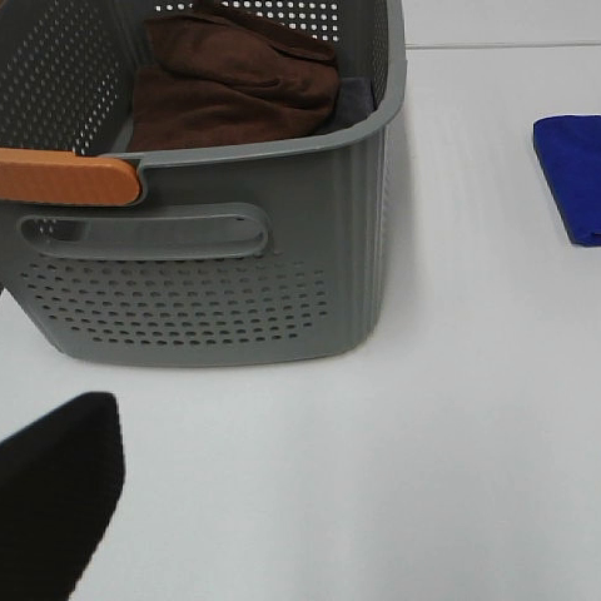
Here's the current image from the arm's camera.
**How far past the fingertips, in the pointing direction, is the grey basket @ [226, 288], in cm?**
20 cm

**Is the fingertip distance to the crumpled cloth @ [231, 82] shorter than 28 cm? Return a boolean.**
false

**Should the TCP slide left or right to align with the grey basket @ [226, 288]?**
left

